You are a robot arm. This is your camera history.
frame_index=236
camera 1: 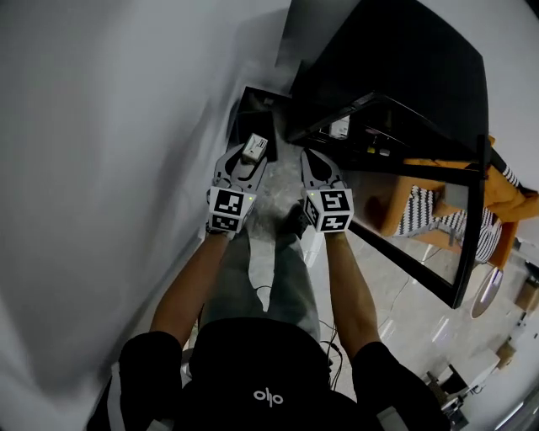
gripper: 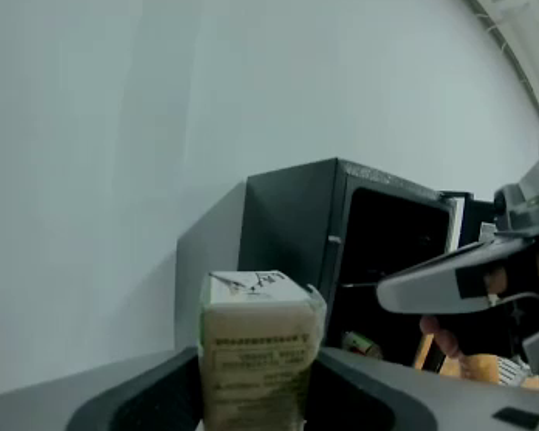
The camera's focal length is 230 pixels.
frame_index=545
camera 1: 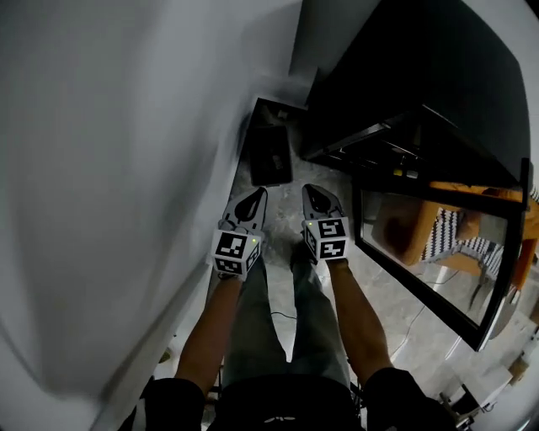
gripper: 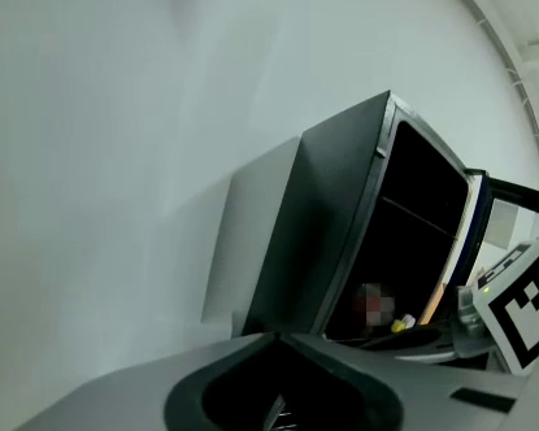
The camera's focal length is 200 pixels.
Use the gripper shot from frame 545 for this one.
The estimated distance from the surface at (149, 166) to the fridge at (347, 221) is 0.464 m.
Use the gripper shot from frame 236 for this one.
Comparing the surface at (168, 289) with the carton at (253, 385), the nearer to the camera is the carton at (253, 385).
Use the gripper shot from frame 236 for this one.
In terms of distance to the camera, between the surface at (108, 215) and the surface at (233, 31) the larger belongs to the surface at (233, 31).
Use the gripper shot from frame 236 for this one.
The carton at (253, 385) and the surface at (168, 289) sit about 0.502 m from each other.
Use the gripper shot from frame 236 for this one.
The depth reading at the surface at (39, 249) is 0.358 m.
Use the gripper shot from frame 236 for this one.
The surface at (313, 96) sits 0.690 m from the camera.
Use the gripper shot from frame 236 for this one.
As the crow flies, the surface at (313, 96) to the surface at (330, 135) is 0.131 m.
